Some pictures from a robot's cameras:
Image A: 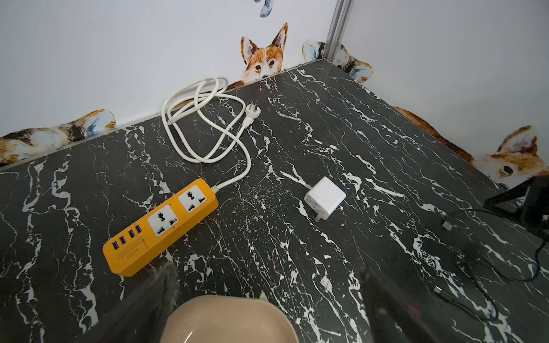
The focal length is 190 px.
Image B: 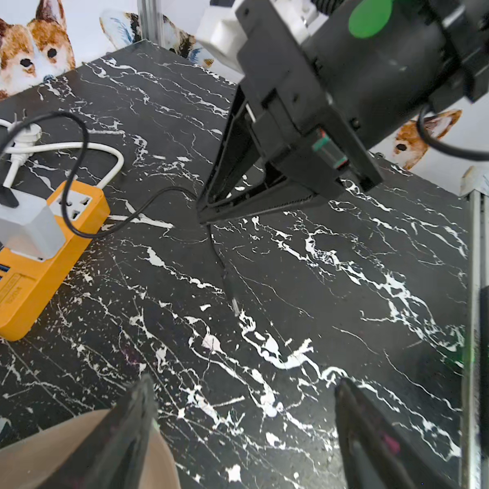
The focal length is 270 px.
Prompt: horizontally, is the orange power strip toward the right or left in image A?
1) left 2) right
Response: 1)

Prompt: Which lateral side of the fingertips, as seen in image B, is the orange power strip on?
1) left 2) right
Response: 1)

